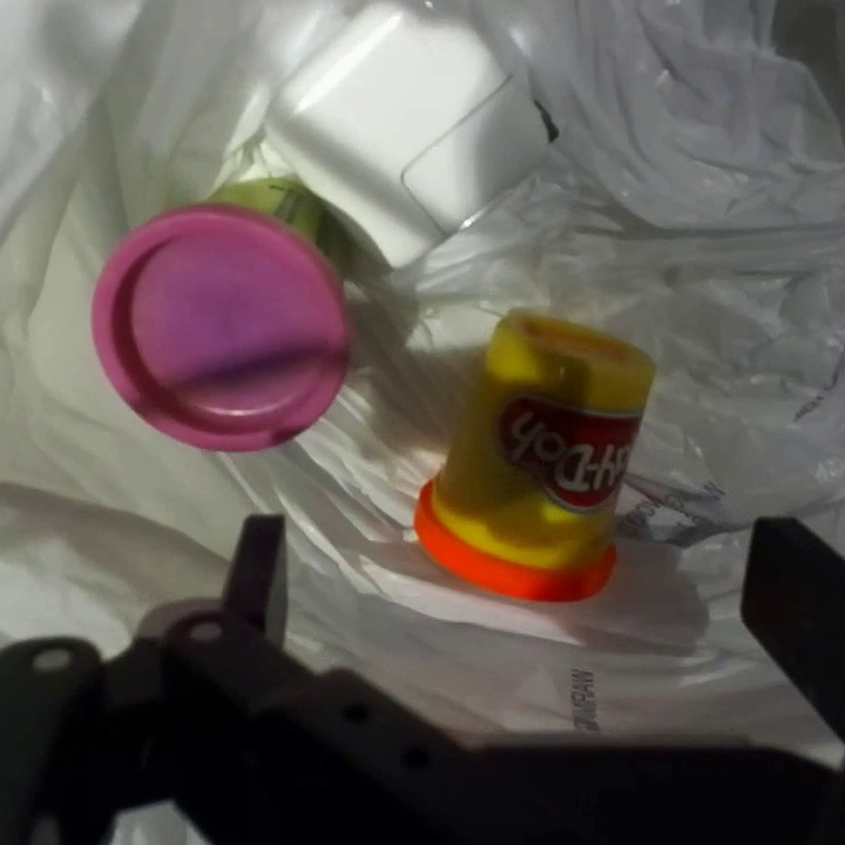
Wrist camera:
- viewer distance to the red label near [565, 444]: 7 in
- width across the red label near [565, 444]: 1 in
